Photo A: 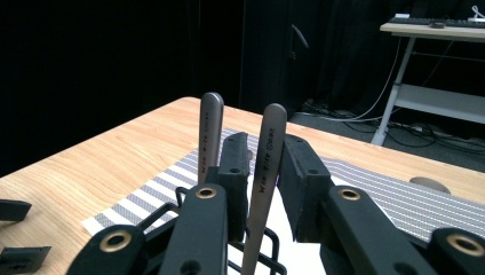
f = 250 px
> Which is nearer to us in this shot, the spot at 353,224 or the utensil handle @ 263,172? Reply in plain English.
The nearer one is the spot at 353,224.
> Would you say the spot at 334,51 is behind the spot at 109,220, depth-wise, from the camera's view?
Yes
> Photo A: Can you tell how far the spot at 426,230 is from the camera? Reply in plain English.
Estimated at 0.292 m.
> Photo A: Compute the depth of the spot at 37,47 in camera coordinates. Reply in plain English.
Approximately 0.925 m.
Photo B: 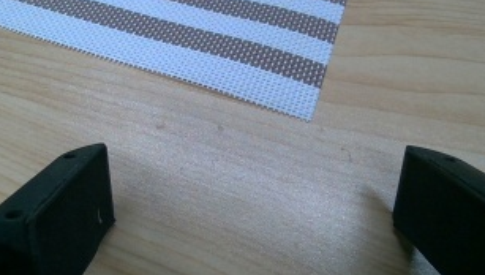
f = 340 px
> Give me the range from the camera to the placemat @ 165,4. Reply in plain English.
0.142 m from the camera.
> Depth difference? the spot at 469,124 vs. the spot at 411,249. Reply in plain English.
Depth difference is 0.022 m.
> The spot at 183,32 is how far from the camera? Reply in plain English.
Close to 0.135 m.
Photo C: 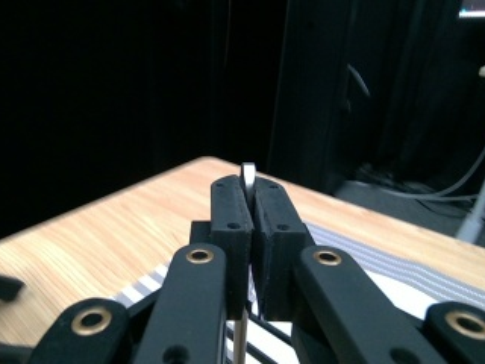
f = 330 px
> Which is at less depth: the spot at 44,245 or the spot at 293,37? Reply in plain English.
The spot at 44,245 is nearer.
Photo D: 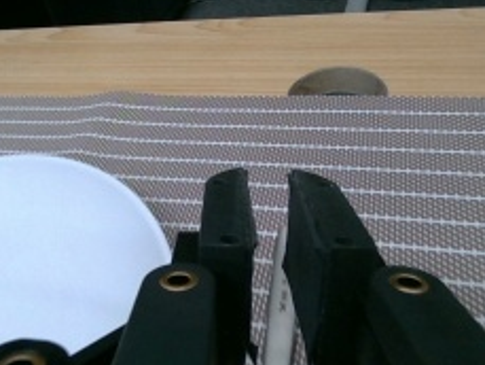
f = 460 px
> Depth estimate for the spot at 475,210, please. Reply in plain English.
Roughly 0.175 m.
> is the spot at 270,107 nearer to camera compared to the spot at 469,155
No
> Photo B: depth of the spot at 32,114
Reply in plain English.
Depth: 0.114 m.
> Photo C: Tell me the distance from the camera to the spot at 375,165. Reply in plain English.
Estimated at 2.130 m.
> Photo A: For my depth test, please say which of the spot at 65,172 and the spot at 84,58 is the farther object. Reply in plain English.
The more distant is the spot at 84,58.
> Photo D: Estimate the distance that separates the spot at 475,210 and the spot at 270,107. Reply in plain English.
Around 0.109 m, point to point.
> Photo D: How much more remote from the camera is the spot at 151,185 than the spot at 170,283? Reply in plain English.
0.142 m behind.
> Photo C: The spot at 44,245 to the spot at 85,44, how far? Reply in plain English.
About 0.913 m apart.
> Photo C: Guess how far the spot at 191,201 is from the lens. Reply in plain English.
Roughly 0.523 m from the viewpoint.
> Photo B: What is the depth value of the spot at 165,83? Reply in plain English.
The spot at 165,83 sits about 0.123 m away.
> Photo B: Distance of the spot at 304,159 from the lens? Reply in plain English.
Somewhere near 0.112 m.
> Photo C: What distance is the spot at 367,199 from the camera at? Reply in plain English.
Somewhere near 1.855 m.
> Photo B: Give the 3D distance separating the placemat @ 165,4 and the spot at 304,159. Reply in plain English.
Just about 0.087 m.
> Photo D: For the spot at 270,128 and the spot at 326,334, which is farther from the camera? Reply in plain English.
The spot at 270,128 is the more distant one.
